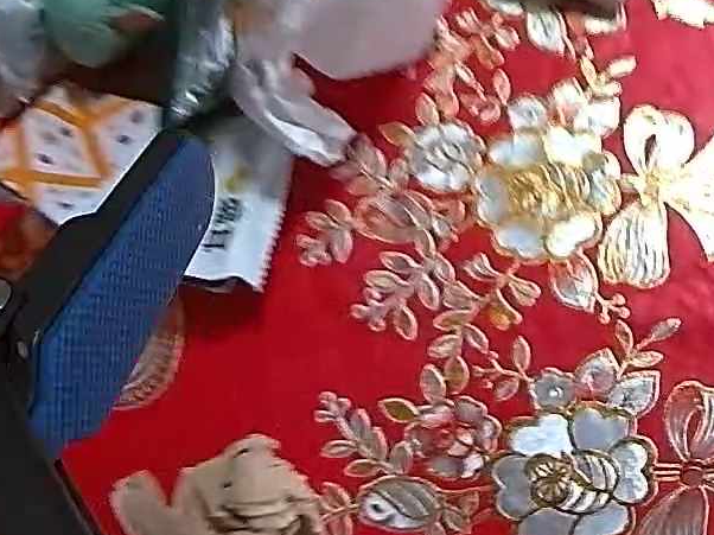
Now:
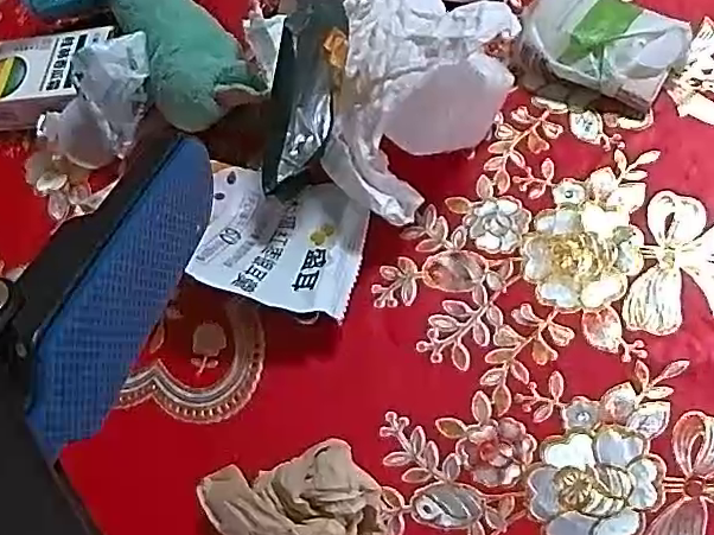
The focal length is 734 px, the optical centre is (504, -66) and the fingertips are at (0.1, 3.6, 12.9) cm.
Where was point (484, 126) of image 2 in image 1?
[422, 36]
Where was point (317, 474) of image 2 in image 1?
[237, 483]
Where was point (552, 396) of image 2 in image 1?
[516, 368]
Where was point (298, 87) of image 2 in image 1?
[196, 3]
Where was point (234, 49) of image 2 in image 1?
out of view
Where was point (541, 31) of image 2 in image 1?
out of view
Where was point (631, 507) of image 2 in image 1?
[617, 500]
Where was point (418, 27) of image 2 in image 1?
out of view
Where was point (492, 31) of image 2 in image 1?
out of view
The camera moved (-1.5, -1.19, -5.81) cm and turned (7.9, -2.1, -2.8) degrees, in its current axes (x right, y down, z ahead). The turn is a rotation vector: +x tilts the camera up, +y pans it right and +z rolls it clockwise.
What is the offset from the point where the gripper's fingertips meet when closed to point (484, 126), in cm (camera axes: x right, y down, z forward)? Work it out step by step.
Match in image 1: (422, 36)
Lens distortion: small
With the camera's turn undone = (422, 36) rotated by (-7.9, 2.1, 2.8) degrees = (440, 138)
Parallax in x = 440 − 484 = -44 px
Pixels from centre = 440 − 504 = -64 px
Depth = (focal length × move right − pixels from centre × move ahead) ÷ parallax = (734 × (-1.5) − (-64) × (-5.81)) ÷ (-44) = (-1101 − 371.84) ÷ (-44) = -1472.84 ÷ (-44) = 33.5 cm
Right of the camera ≈ -0.9 cm
Down from the camera ≈ 8.9 cm
From the fingertips = (right, down, depth) − fingertips = (-0.9, 8.9, 33.5) − (0.1, 3.6, 12.9) = (-1.0, 5.3, 20.6) cm
Would the fingertips close on that exact spot? no
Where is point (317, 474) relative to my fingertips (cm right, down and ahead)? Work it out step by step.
Match in image 1: (237, 483)
Lens distortion: large, but it has little effect on this depth
With the camera's turn undone = (237, 483) rotated by (-7.9, 2.1, 2.8) degrees = (204, 635)
Parallax in y = 635 − 474 = 161 px
Pixels from centre = 635 − (-66) = 701 px
Depth = (focal length × move down − pixels from centre × move ahead) ÷ parallax = (734 × (-1.19) − 701 × (-5.81)) ÷ 161 = (-873.46 − (-4072.81)) ÷ 161 = 3199.35 ÷ 161 = 19.9 cm
Right of the camera ≈ -6.5 cm
Down from the camera ≈ 18.8 cm
From the fingertips = (right, down, depth) − fingertips = (-6.5, 18.8, 19.9) − (0.1, 3.6, 12.9) = (-6.6, 15.2, 7.0) cm
Would the fingertips close on that exact spot? no
